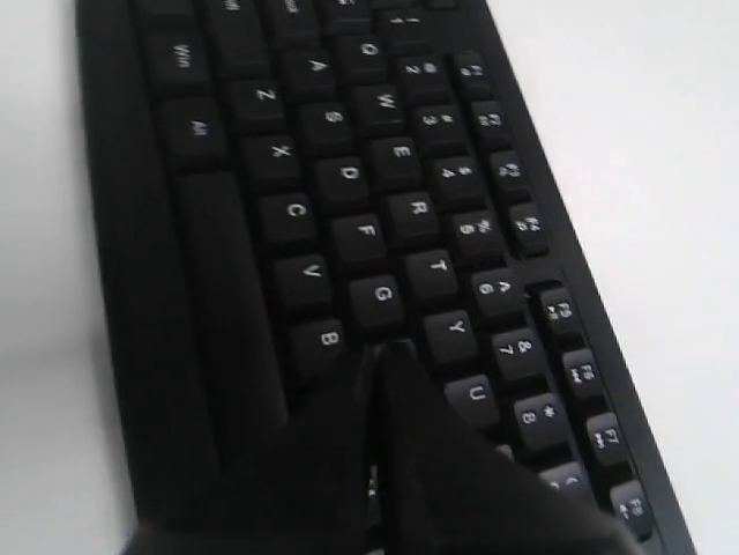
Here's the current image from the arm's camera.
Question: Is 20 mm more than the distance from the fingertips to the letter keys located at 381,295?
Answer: Nope

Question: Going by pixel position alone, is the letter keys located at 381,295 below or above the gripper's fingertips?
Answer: Above

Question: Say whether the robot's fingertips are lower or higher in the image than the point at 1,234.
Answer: Lower

